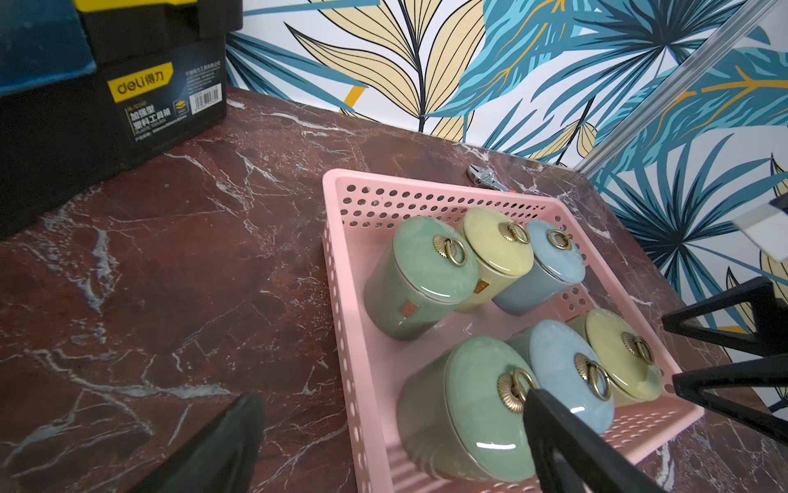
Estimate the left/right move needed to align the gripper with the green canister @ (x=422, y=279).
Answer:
Right: 2.2 cm
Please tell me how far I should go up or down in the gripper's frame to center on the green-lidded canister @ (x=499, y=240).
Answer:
Down: 2.6 cm
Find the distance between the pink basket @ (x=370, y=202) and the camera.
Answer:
28.0 cm
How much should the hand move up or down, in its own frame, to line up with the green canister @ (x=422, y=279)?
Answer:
Down: 2.8 cm
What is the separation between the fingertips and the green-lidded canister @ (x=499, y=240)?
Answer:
20.2 cm
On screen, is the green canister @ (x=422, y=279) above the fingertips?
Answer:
Yes
